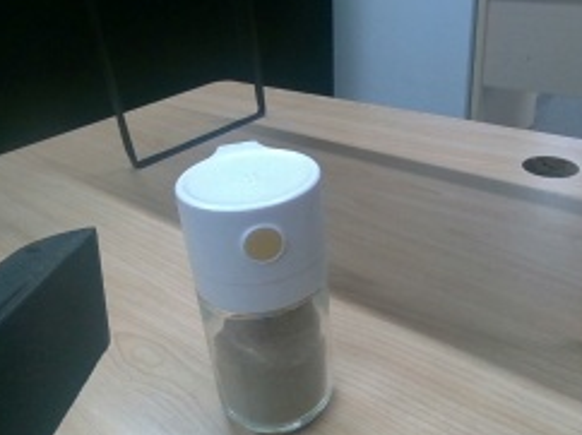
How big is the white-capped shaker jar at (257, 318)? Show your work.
Real size ≈ 16.9 cm
Endpoints: (246, 142), (264, 430)
Size in pixels = √((264 - 246)² + (430 - 142)²) = 289 px
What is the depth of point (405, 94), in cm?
203.4
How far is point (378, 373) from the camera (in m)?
0.352
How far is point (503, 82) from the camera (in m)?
1.831
